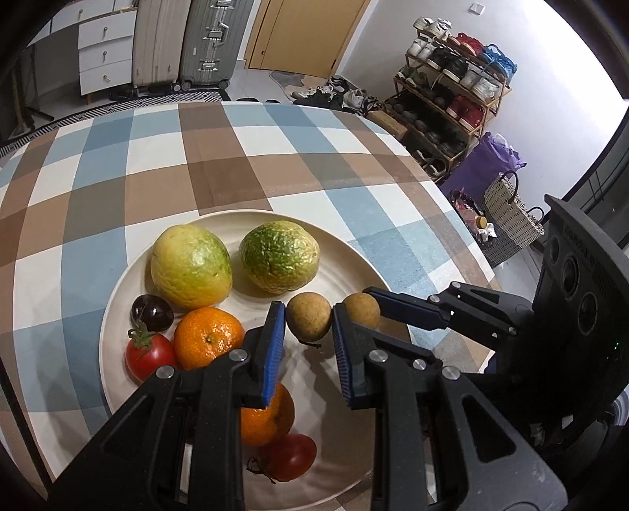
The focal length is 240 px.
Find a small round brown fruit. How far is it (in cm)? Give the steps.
Position in the image: (363, 309)
Edges: (342, 300), (380, 316)
Span in the image = √((380 − 342)² + (316 − 300)²) = 41 px
Physical span ≈ 2.5 cm
Depth = focal length × physical span / span in the image = 240 × 2.5 / 41 = 14.6 cm
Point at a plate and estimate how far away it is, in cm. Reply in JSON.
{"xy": [341, 433], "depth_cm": 12.6}
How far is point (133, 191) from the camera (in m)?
0.174
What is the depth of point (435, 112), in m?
1.284
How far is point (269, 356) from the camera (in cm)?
8.0
